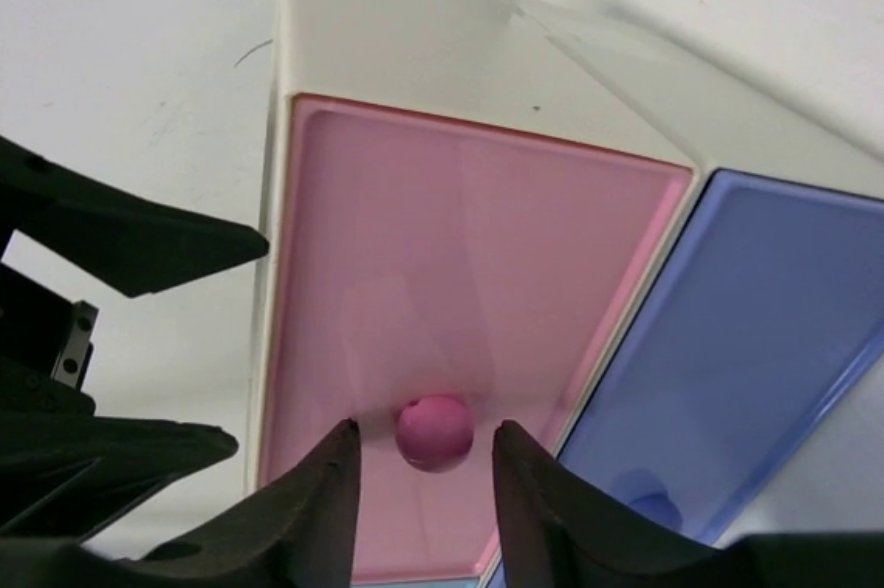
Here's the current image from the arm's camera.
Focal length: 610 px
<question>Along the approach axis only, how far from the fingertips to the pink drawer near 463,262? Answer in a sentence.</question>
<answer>Only counting the approach direction, the pink drawer near 463,262 is forward of the fingertip plane by 1.2 cm.</answer>
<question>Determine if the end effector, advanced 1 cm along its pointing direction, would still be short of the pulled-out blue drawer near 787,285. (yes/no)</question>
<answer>Yes.</answer>
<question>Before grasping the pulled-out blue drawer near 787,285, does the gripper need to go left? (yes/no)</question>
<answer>No.</answer>
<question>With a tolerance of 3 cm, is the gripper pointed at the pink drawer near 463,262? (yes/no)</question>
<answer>No.</answer>
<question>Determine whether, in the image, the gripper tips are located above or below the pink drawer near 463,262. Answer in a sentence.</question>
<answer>The gripper tips appear below the pink drawer near 463,262 in the image.</answer>
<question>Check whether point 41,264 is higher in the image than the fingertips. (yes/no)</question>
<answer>Yes.</answer>
